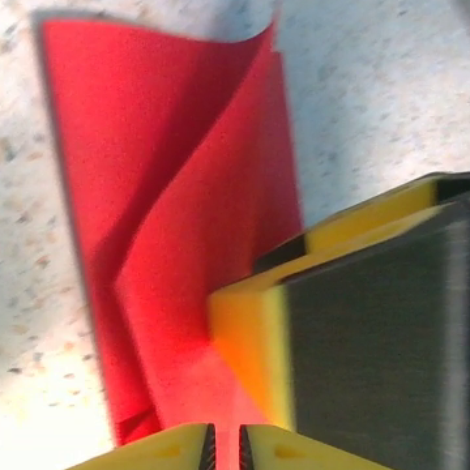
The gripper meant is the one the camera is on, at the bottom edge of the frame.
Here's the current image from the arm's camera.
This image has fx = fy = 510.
gripper line-up move for the red paper sheet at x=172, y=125 (m; positive means right and up) = -0.015, 0.043
the red paper sheet ahead of fingertips along the approach axis (m) = 0.070
